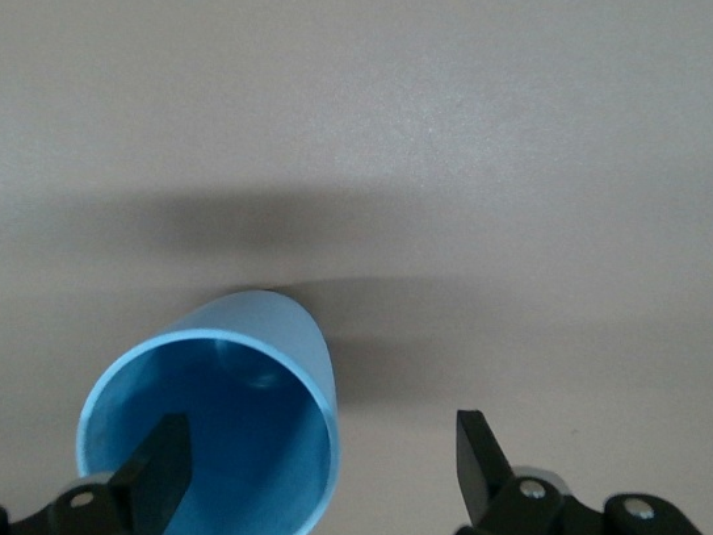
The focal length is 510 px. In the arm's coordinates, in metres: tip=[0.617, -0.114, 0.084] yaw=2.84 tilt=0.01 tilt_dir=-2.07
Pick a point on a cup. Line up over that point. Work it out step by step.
Cup: pixel (240, 364)
Spot straight below the gripper: (323, 426)
Error right in the picture ~ -0.045 m
Error up in the picture ~ -0.010 m (measured in the arm's xy plane; from this camera angle, the point appears above the landing spot)
Picture right, in the arm's axes = (cos(yaw), sin(yaw)) = (cos(2.84), sin(2.84)) = (-0.955, 0.297)
Picture up, in the arm's axes = (-sin(yaw), cos(yaw)) = (-0.297, -0.955)
Move = error right * picture right + error up * picture up = -0.045 * (-0.955, 0.297) + (-0.010) * (-0.297, -0.955) = (0.046, -0.004) m
Goal = tip + move = (0.617, -0.114) + (0.046, -0.004) = (0.663, -0.118) m
Length of the move = sqrt(0.046**2 + (-0.004)**2) = 0.046 m
Lined up to begin with (within 0.02 m)? 0.046 >= 0.02, so no
